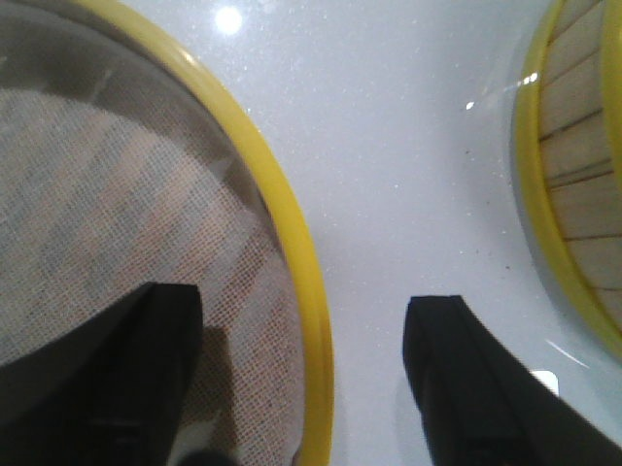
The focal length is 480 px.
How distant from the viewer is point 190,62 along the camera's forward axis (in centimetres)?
11.7

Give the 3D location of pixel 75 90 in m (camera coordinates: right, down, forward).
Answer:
(-0.073, -0.037, 0.147)

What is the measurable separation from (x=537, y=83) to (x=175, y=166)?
13.3 cm

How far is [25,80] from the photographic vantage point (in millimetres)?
148

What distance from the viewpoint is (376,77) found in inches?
7.42

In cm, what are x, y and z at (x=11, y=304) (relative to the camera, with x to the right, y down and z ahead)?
(-9.1, 2.8, 14.6)

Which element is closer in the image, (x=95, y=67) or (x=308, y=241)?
(x=308, y=241)

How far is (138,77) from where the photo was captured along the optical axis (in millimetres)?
140

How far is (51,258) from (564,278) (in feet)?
0.566

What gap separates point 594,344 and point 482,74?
11.1 centimetres

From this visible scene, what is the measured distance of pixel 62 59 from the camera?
143mm

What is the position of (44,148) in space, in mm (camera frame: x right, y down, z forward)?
(-84, -20, 150)

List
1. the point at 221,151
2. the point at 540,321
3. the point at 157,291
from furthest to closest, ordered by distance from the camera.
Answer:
the point at 540,321
the point at 221,151
the point at 157,291

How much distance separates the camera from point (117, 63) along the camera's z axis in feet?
0.458

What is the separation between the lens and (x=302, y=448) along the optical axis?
0.113 metres

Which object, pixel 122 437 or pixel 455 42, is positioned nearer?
pixel 122 437

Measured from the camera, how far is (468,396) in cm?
7.8

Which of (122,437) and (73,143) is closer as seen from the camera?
(122,437)

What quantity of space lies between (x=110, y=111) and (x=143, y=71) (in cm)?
1.9

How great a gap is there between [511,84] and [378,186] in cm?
6.8

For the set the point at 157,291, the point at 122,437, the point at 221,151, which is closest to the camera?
the point at 122,437

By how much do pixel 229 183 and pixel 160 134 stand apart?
2.6 centimetres

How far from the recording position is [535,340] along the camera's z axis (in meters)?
0.179
